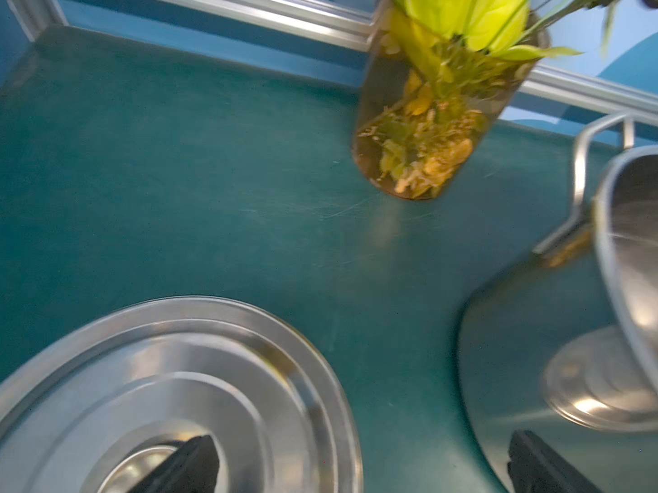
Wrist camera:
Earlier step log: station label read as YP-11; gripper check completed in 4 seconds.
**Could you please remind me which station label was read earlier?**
YP-11

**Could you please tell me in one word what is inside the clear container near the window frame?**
Plant

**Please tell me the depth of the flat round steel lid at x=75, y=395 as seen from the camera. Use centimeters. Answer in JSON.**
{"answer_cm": 21.7}

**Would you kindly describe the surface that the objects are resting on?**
A dark green tabletop

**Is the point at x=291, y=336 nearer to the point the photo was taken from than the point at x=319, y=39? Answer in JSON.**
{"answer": true}

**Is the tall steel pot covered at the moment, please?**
No, the pot is open.

